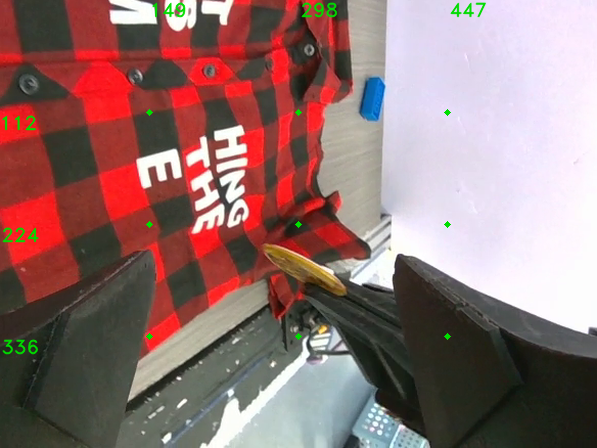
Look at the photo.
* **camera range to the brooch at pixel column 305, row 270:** 20.7 centimeters
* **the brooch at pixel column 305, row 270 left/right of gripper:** Right
